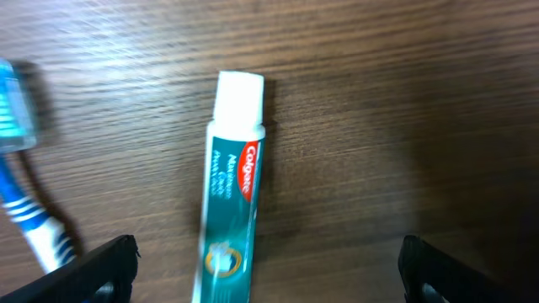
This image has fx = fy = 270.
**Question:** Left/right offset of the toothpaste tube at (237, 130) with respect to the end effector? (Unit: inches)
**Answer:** 0.4 inches to the left

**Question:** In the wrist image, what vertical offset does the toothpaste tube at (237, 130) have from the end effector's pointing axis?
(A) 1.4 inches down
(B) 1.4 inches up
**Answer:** B

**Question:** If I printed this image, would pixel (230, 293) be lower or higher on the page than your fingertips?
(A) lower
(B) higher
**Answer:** A

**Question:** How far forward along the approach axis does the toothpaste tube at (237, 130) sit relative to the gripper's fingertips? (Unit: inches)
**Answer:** 0.8 inches

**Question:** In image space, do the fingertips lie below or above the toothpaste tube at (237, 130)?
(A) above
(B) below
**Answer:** B

